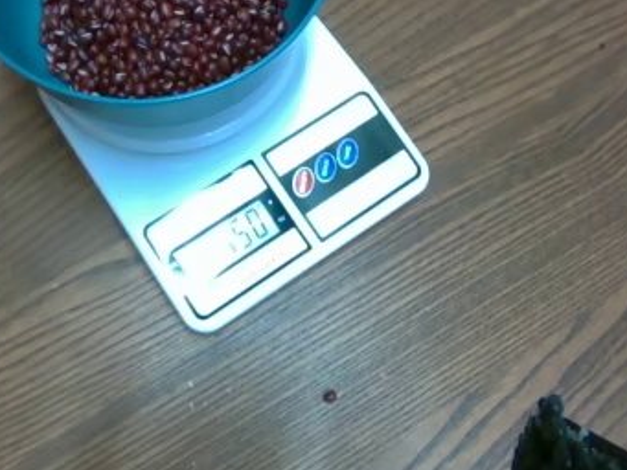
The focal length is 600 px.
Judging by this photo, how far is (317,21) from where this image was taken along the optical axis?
33.4cm

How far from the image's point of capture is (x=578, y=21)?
14.98 inches

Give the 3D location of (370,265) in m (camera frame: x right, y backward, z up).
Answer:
(0.029, -0.325, -0.016)

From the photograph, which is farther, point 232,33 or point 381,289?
point 381,289

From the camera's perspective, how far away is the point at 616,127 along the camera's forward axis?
364mm

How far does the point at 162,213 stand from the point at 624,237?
0.250m

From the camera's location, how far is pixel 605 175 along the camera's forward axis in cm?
35.5

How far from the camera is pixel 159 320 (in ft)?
0.994

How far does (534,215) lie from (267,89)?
0.533ft

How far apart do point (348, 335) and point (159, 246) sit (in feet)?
0.352

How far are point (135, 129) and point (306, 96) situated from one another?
0.098 metres

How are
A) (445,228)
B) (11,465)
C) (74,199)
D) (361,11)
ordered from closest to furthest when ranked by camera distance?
(11,465), (74,199), (445,228), (361,11)

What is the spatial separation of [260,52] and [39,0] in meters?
0.118

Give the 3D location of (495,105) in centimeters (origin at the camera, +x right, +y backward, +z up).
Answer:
(10.4, -35.9, 7.5)

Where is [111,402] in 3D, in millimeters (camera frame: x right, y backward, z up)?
(-101, -290, -84)

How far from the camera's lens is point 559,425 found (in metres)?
0.094

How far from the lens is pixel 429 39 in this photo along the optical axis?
0.365 m

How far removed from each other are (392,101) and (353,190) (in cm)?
6.8

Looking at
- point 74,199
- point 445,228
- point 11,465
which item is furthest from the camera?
point 445,228

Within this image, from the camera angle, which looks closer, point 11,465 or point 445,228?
point 11,465

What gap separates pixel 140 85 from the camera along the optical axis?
0.906 feet

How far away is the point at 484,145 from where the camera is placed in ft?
1.152

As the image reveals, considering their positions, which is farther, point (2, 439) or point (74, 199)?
point (74, 199)
